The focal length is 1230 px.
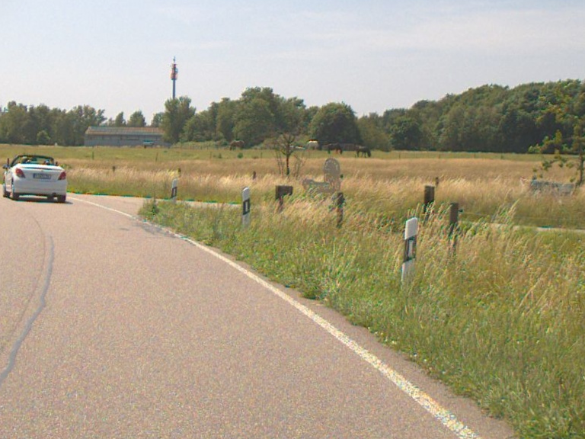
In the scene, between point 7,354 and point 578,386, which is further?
point 7,354

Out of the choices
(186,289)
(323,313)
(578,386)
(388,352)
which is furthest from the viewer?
(186,289)

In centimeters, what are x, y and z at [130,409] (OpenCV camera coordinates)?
(-104, 116, 790)

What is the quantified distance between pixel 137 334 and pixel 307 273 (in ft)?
15.5

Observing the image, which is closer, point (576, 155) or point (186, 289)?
point (186, 289)

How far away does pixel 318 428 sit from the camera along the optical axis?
7.46 m

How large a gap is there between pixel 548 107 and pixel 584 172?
2588mm

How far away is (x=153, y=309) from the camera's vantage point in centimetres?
1341

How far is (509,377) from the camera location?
8.18 m

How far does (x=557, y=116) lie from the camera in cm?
3916

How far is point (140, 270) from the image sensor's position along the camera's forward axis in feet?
59.9

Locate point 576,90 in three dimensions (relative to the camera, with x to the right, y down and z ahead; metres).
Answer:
(8.79, -3.84, 39.11)

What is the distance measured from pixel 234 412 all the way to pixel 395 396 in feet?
4.13

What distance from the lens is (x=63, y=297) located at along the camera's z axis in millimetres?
14341

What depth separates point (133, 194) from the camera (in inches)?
2015

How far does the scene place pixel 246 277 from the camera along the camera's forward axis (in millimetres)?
18022

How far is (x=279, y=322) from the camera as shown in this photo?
1260 centimetres

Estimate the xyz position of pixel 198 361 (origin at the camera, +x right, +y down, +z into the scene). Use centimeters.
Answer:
(-76, 109, 994)

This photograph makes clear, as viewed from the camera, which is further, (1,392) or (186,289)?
(186,289)

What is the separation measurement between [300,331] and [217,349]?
1.44 metres

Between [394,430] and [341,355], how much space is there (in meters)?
2.90

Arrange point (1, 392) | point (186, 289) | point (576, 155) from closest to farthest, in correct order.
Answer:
point (1, 392) < point (186, 289) < point (576, 155)

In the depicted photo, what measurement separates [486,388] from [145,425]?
7.47 ft
